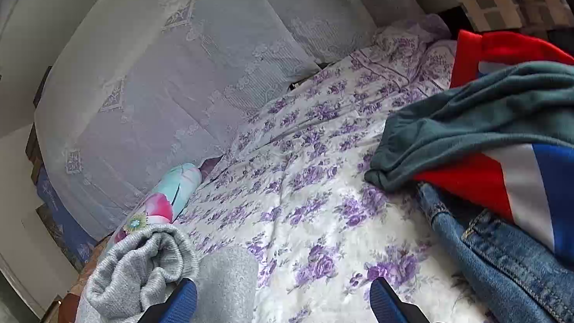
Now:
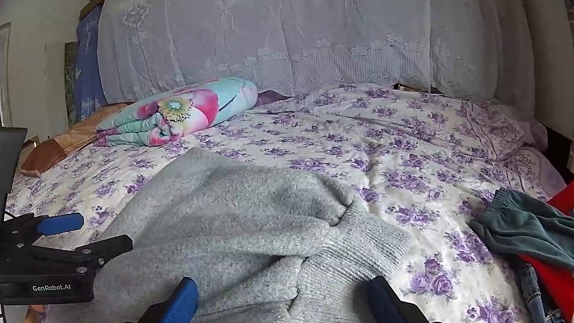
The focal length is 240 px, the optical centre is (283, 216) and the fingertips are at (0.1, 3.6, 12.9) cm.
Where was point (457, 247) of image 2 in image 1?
[348, 214]
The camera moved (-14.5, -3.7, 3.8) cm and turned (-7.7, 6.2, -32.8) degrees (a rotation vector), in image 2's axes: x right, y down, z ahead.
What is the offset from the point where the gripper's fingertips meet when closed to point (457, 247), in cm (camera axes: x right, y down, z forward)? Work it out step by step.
Match in image 1: (348, 214)
Lens distortion: too large to triangulate
Depth ≈ 20.4 cm
Right of the camera ≈ 18.5 cm
Down from the camera ≈ 3.3 cm
From the fingertips = (right, down, depth) - fingertips = (18.5, 3.3, 20.4) - (0.1, 3.6, 12.9) = (18.4, -0.3, 7.5) cm
Would the fingertips close on that exact spot? no
